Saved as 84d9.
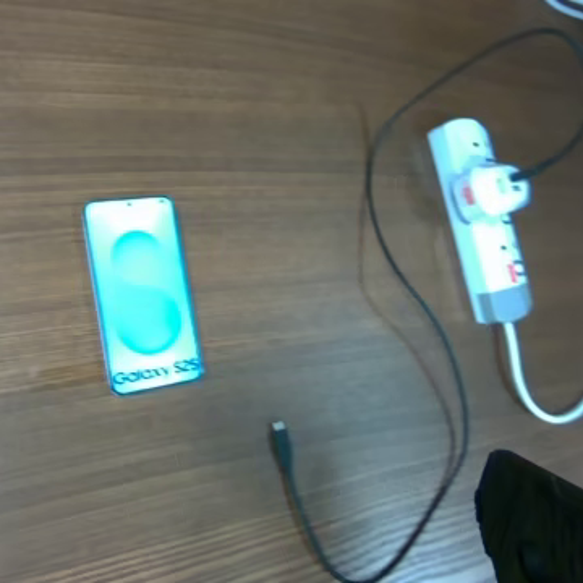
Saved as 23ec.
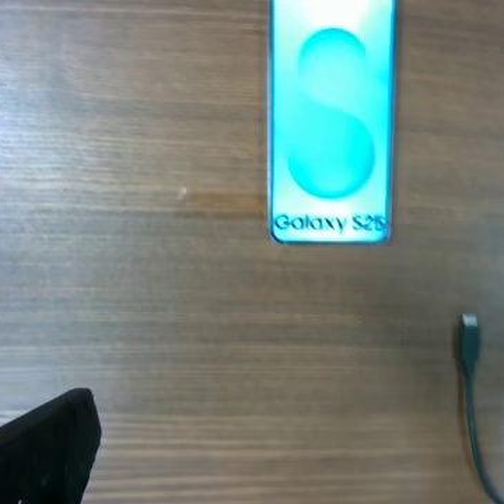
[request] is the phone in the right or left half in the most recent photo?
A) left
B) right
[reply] B
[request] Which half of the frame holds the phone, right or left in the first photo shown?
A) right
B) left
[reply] B
